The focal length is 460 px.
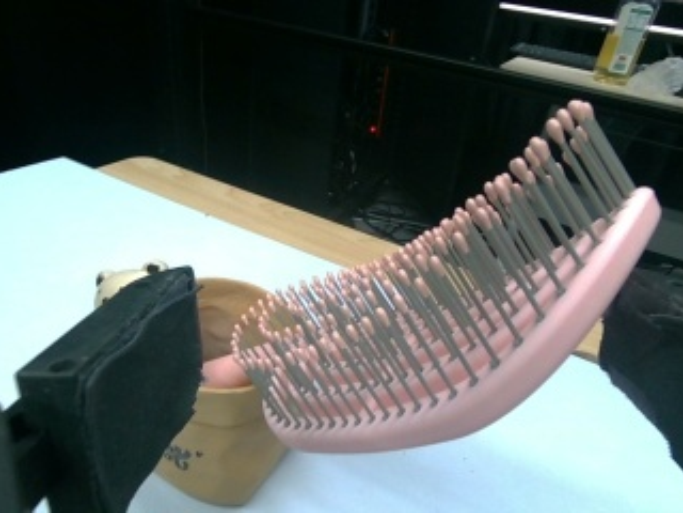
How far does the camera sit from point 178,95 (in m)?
1.30

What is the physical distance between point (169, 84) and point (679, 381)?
1.45 meters

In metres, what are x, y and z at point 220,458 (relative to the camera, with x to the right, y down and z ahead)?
(-0.048, 0.081, 0.187)

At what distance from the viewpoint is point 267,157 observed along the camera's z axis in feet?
5.45

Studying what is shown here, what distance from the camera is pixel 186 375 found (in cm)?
8.6

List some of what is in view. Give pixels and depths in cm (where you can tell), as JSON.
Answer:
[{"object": "cup", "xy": [218, 449], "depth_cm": 18.5}, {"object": "pink hairbrush", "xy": [464, 321]}]

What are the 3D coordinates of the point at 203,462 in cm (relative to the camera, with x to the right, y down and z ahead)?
(-5.6, 8.4, 19.0)

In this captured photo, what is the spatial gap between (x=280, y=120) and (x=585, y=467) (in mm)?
1485

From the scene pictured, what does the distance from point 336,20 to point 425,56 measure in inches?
24.32

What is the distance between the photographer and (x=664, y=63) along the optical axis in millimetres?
920

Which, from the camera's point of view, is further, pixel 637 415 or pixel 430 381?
pixel 637 415

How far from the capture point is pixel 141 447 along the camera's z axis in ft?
0.23

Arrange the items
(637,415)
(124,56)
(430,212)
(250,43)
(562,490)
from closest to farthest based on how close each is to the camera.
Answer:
(562,490) → (637,415) → (124,56) → (250,43) → (430,212)

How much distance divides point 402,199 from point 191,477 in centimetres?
174.0

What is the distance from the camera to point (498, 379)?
6.5 cm

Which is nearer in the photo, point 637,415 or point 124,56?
point 637,415

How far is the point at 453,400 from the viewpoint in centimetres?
7.7

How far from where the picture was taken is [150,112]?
141.3 cm
